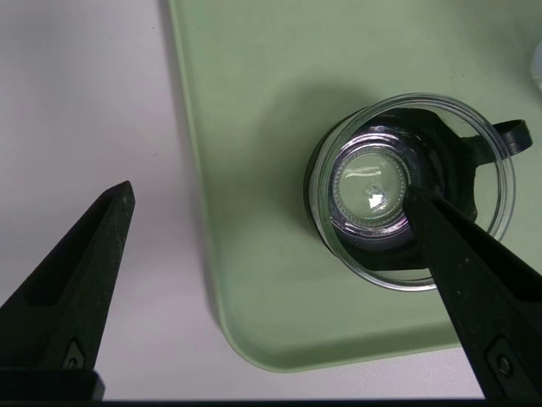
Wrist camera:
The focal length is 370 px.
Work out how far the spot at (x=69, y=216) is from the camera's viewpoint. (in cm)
18.1 cm, roughly.
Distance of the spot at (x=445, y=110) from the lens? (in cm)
About 16.2 cm from the camera.
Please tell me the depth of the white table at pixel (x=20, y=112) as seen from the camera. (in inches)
Its depth is about 6.8 in.
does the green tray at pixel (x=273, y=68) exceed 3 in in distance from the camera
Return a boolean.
True
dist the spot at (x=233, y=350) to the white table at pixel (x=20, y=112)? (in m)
Estimated: 0.167 m.
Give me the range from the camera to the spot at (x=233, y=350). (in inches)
7.8 in.
